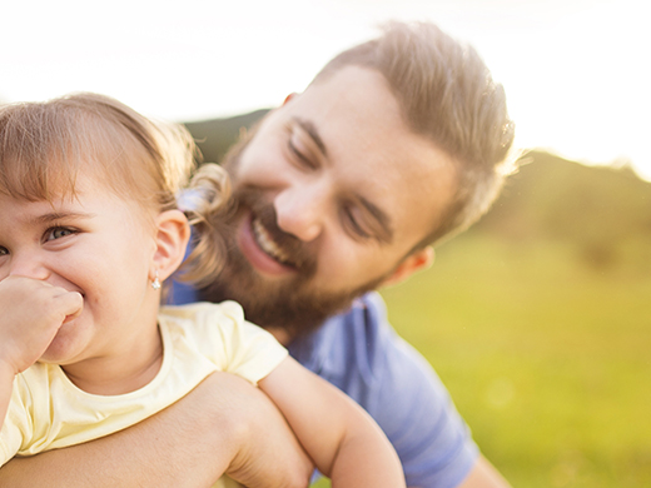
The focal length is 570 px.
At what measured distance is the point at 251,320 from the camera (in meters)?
2.14

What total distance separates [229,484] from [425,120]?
4.47 ft

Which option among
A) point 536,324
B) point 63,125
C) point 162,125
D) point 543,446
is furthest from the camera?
point 536,324

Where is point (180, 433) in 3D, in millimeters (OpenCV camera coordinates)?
(-360, 472, 1409)

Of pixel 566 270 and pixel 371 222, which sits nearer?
pixel 371 222

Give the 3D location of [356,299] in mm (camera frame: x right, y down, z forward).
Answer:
(130, 240, 2487)

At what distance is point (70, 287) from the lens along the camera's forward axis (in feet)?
4.06

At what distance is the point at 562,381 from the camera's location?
6.63 meters

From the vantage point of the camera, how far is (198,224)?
1.99 metres

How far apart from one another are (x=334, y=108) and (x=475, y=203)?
818 mm

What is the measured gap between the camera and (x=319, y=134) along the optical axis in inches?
80.1

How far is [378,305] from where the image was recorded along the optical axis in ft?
9.47

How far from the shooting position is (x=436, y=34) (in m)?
2.29

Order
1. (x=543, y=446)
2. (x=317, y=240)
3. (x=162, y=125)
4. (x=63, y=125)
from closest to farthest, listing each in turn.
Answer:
(x=63, y=125) < (x=162, y=125) < (x=317, y=240) < (x=543, y=446)

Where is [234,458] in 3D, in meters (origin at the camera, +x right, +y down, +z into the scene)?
(-0.24, 0.57, 1.50)

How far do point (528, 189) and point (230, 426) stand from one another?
2.07 metres

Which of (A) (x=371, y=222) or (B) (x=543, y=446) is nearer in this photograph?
(A) (x=371, y=222)

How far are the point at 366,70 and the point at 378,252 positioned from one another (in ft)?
2.27

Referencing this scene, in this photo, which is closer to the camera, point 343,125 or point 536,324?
point 343,125

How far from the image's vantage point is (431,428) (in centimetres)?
260

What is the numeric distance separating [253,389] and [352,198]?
2.62ft

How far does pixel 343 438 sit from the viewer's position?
163 cm

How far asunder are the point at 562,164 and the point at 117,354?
12.8ft
